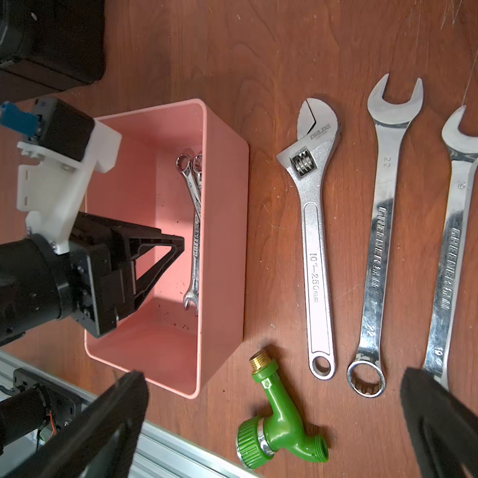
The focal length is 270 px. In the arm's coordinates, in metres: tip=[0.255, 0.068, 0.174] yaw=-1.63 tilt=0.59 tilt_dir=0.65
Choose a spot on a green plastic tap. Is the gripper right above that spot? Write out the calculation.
Green plastic tap: at (277, 432)
Going straight down, the gripper lands at: (352, 291)
Error right in the picture: about -0.066 m
Error up in the picture: about -0.127 m
Picture right, in the arm's axes = (cos(yaw), sin(yaw)) = (cos(-1.63), sin(-1.63)) = (-0.059, -0.998)
Picture up, in the arm's axes = (-sin(yaw), cos(yaw)) = (0.998, -0.059)
Move = error right * picture right + error up * picture up = -0.066 * (-0.059, -0.998) + (-0.127) * (0.998, -0.059) = (-0.123, 0.073) m
New position = tip + move = (0.255, 0.068) + (-0.123, 0.073) = (0.132, 0.141) m
Distance to move = sqrt((-0.123)^2 + 0.073^2) = 0.143 m
Lined up (within 0.02 m)? 0.143 >= 0.02, so no
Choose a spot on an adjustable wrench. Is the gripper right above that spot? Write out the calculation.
Adjustable wrench: at (303, 158)
Going straight down, the gripper lands at: (352, 291)
Error right in the picture: about -0.044 m
Error up in the picture: about 0.115 m
Picture right, in the arm's axes = (cos(yaw), sin(yaw)) = (cos(-1.63), sin(-1.63)) = (-0.059, -0.998)
Picture up, in the arm's axes = (-sin(yaw), cos(yaw)) = (0.998, -0.059)
Move = error right * picture right + error up * picture up = -0.044 * (-0.059, -0.998) + 0.115 * (0.998, -0.059) = (0.117, 0.037) m
New position = tip + move = (0.255, 0.068) + (0.117, 0.037) = (0.372, 0.105) m
Distance to move = sqrt(0.117^2 + 0.037^2) = 0.123 m
Lined up (within 0.02 m)? 0.123 >= 0.02, so no
